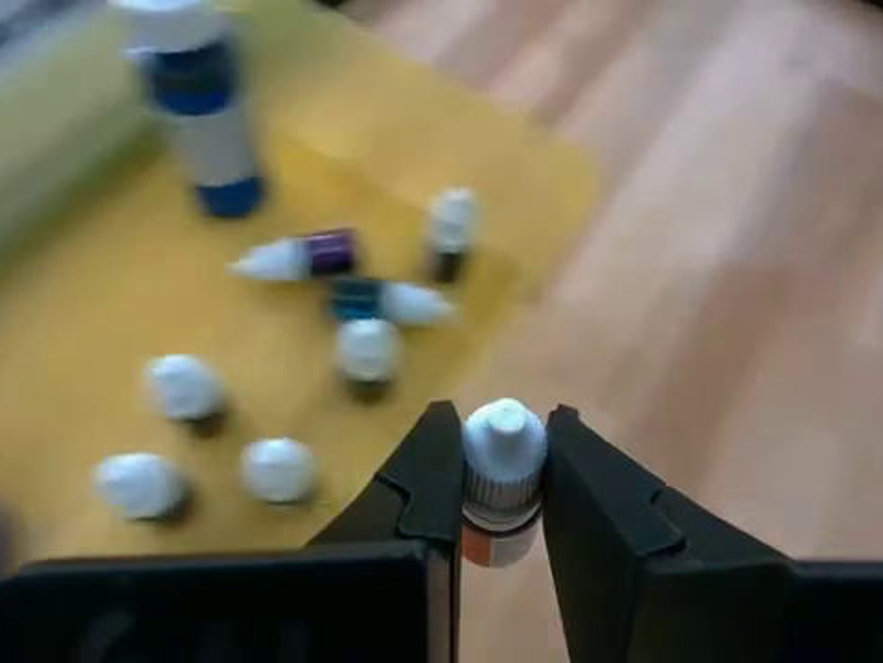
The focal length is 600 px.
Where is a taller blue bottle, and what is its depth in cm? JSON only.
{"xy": [179, 34], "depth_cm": 18.3}
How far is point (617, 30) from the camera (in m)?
0.342
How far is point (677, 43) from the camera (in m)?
0.344
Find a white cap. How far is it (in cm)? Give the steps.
Pixel: (278, 468)
Edge pixels: (241, 470), (315, 470)
Apparent span = 315 - 241 = 74 px
Real span ~ 2.2 cm
Distance from the camera = focal length * real span / apparent span = 600 * 2.2 / 74 = 17.8 cm
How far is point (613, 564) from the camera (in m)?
0.064
